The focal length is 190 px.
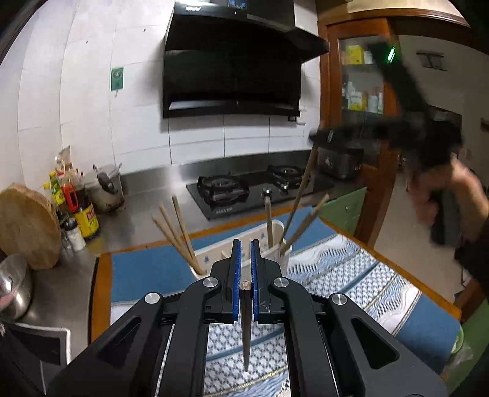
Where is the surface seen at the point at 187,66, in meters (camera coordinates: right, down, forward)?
(-0.301, -0.663, 0.752)

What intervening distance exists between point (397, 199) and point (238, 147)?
329.9 centimetres

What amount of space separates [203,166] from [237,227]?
0.57 metres

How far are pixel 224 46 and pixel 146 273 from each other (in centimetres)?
107.1

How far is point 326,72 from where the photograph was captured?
1.18 meters

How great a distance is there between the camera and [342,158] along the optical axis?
3.461 feet

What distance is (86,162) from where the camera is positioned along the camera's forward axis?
28.81 inches

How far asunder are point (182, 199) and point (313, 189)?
681 millimetres

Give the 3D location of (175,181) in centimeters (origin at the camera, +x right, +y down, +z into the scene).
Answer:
(-40.5, -9.1, 101.8)

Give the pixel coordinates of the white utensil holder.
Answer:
(276,244)

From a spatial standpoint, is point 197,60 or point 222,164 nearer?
point 197,60

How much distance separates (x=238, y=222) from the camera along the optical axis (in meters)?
0.66

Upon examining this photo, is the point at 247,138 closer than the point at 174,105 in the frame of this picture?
No

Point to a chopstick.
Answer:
(245, 323)

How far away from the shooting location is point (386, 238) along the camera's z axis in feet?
5.81

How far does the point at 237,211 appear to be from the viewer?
75.3cm

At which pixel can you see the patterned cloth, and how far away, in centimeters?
[351,274], 38.9 centimeters

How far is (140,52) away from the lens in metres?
0.65

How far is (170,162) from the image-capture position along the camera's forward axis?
992 millimetres
